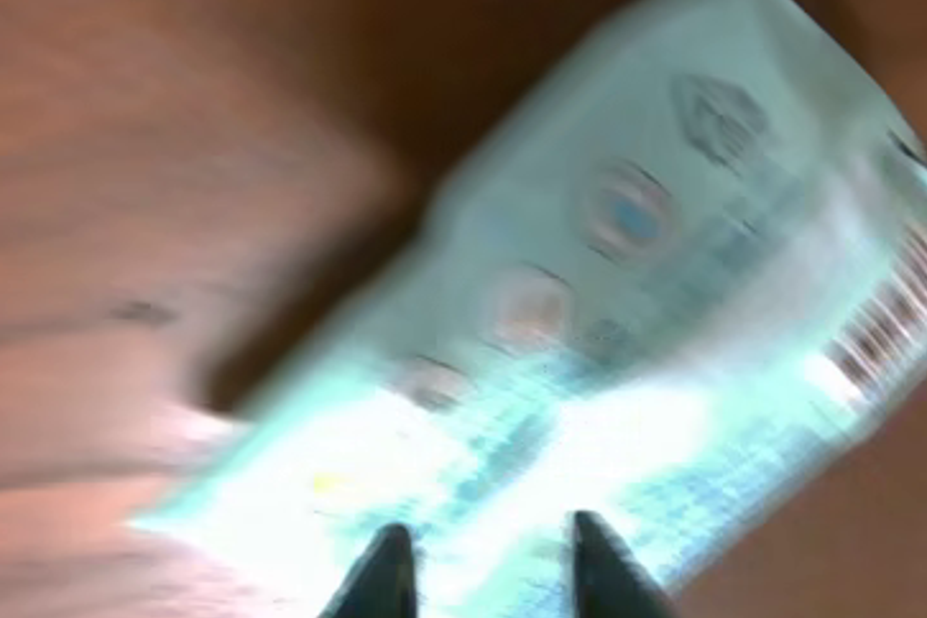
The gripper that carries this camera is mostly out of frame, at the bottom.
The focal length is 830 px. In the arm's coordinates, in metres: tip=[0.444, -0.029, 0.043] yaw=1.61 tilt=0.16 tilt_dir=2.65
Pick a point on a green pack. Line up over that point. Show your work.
Green pack: at (700, 266)
Spot straight below the gripper: (451, 442)
Gap right in the image ≈ 0.035 m
Gap up in the image ≈ 0.030 m
Image right, in the arm's axes = (cos(yaw), sin(yaw)) = (cos(1.61), sin(1.61)) = (-0.039, 0.999)
Image up, in the arm's axes = (-sin(yaw), cos(yaw)) = (-0.999, -0.039)
Move = gap right * image right + gap up * image up = 0.035 * (-0.039, 0.999) + 0.030 * (-0.999, -0.039) = (-0.031, 0.034) m
New position = tip + move = (0.444, -0.029) + (-0.031, 0.034) = (0.413, 0.005) m
Distance to move = sqrt((-0.031)^2 + 0.034^2) = 0.046 m
Lined up before moving (within 0.02 m)? 0.046 >= 0.02, so no
